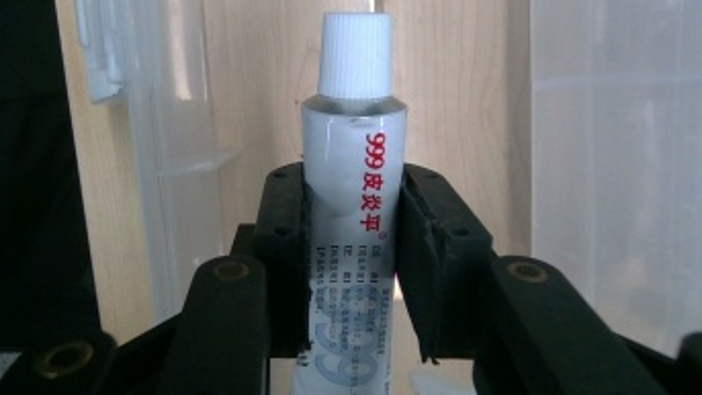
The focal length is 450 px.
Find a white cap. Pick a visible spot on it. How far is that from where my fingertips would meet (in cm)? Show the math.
Where the fingertips would meet: pixel (347, 197), depth ≈ 11.2 cm
White cap: pixel (357, 33), depth ≈ 8.8 cm
Forward = object depth - fingertip depth = 8.8 - 11.2 = -2.4 cm
Right of the fingertips ≈ 0.0 cm
Down from the fingertips ≈ -3.4 cm
Straight-line distance = √(forward² + right² + down²) = √((-2.4)² + 0.0² + (-3.4)²) = 4.2 cm
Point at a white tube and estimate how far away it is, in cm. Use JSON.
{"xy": [353, 115], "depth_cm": 8.7}
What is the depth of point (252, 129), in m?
0.243
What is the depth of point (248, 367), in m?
0.054
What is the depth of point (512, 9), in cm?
24.2
